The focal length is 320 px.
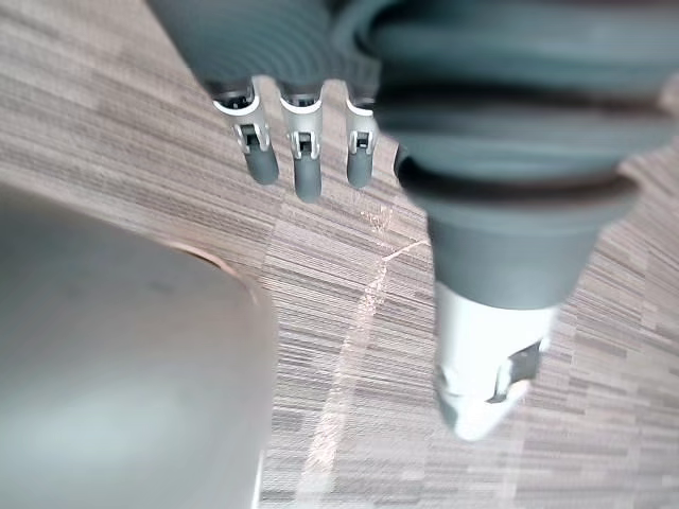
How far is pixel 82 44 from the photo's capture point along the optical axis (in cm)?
45.2

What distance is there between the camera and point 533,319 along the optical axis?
0.252 feet

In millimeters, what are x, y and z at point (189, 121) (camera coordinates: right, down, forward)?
(-249, -223, 506)

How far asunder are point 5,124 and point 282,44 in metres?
0.56

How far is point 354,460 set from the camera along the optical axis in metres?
0.60

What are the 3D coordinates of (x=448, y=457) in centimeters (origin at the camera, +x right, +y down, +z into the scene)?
(22.2, 42.8, 70.2)

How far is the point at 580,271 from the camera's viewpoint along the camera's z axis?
81 millimetres

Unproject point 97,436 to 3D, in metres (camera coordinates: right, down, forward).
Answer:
(-0.125, 0.087, 0.159)

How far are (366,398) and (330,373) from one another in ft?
0.31

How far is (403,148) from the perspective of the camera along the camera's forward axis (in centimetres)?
7.5

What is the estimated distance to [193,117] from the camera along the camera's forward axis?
50.9 centimetres

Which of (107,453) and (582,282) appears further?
(582,282)

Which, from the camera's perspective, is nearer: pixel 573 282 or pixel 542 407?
pixel 573 282

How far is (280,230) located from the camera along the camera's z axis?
22.33 inches

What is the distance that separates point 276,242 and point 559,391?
0.88 meters

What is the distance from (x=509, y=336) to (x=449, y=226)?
31 millimetres

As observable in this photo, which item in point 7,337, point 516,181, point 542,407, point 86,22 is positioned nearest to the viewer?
point 516,181

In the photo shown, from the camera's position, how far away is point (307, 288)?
58.4cm

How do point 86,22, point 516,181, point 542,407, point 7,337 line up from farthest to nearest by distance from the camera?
point 542,407
point 86,22
point 7,337
point 516,181

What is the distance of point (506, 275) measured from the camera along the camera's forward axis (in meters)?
0.07

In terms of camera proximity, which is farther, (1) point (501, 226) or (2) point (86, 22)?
(2) point (86, 22)

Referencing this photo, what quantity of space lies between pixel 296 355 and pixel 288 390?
6.0 centimetres
